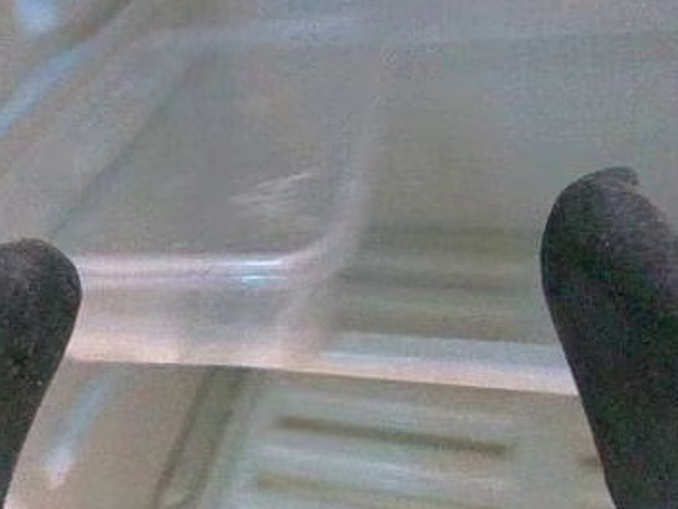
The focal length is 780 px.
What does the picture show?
A blurry close-up shows two dark gripper fingers, spread apart, in front of a clear plastic tray-like object with a rounded corner, with a pale slotted or ribbed surface below it.
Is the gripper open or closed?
The gripper is open, with a wide gap between its two dark fingers.
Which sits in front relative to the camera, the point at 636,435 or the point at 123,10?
point at 636,435
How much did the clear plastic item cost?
I can't tell its price from the photo.
